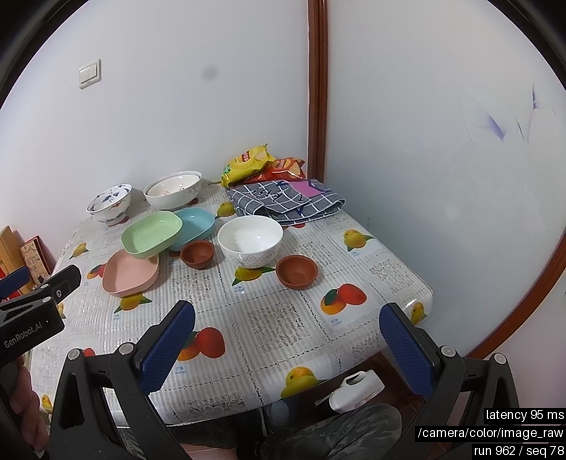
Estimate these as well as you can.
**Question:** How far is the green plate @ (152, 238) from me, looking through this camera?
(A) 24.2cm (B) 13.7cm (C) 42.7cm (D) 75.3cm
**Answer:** (C) 42.7cm

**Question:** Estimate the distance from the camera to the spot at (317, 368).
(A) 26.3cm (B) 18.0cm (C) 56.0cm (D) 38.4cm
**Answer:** (A) 26.3cm

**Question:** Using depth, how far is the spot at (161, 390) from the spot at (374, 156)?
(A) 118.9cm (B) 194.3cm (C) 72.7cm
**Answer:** (C) 72.7cm

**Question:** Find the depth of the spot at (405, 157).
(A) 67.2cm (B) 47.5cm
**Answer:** (B) 47.5cm

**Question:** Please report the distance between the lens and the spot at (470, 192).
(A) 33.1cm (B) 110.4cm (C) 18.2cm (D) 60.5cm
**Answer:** (A) 33.1cm

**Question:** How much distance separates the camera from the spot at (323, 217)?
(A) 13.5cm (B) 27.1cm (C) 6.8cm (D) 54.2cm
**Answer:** (D) 54.2cm

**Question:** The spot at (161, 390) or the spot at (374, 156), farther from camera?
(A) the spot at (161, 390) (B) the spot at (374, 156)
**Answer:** (B) the spot at (374, 156)

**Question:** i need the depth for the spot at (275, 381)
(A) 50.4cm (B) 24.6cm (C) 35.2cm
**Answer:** (B) 24.6cm

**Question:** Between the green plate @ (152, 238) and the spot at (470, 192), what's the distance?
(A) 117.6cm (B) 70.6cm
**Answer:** (B) 70.6cm

